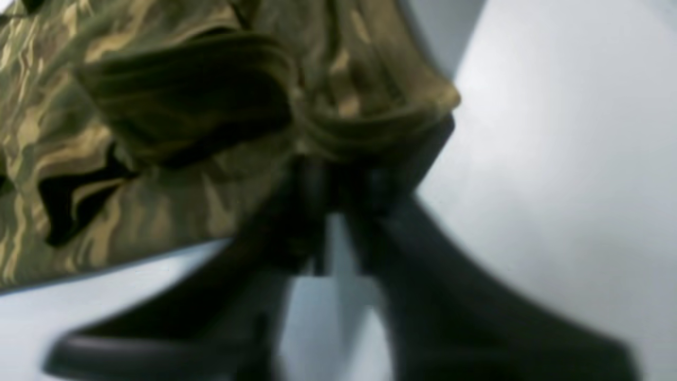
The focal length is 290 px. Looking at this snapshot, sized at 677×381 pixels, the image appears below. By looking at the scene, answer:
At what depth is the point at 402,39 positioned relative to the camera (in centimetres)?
12.7

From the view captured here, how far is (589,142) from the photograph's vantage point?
0.103m

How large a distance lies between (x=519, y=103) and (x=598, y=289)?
71 mm

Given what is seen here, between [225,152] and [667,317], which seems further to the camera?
[225,152]

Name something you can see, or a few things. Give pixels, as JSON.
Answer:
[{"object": "T-shirt", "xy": [159, 106]}]

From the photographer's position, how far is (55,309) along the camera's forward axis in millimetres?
161

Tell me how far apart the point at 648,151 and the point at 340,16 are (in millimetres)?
131

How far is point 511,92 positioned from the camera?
0.115m

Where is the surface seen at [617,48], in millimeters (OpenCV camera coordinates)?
(104, -53, 107)

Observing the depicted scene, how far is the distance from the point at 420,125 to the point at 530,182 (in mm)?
45

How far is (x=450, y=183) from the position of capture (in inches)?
4.49

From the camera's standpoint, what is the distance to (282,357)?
0.118 metres

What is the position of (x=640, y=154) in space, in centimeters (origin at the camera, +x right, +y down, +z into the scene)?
(10.3, -1.3, 9.8)

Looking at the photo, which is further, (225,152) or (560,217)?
(225,152)

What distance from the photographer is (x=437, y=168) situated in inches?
4.56

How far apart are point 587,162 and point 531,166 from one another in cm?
1.8

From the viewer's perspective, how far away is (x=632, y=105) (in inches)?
3.99
